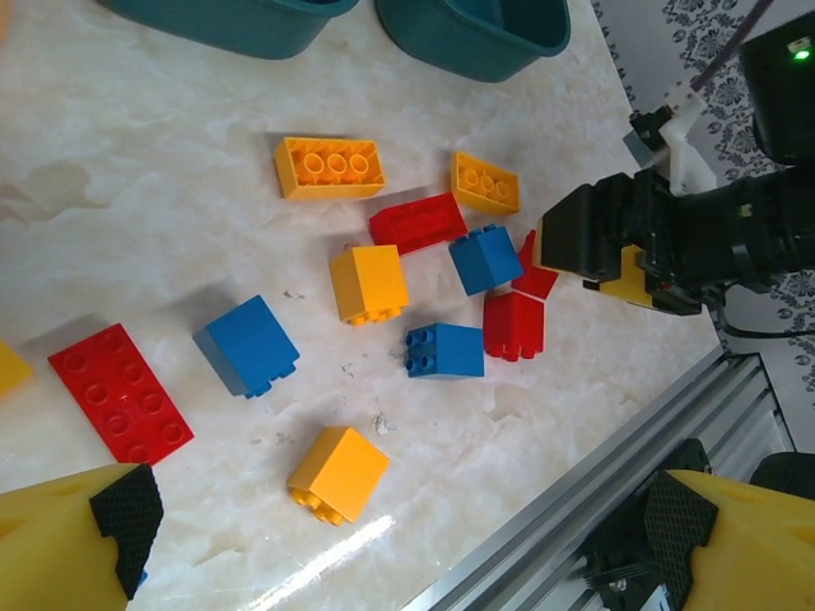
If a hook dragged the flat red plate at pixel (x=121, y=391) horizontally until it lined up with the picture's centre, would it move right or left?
right
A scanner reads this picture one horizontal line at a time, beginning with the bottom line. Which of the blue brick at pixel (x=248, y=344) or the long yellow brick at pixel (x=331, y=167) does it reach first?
the blue brick
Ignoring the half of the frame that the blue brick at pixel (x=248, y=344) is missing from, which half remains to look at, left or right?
left
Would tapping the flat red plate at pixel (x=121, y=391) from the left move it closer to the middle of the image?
yes
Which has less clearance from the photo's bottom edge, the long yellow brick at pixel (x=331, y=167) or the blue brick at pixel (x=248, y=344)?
the blue brick
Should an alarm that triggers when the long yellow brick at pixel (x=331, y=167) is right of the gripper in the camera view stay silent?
yes
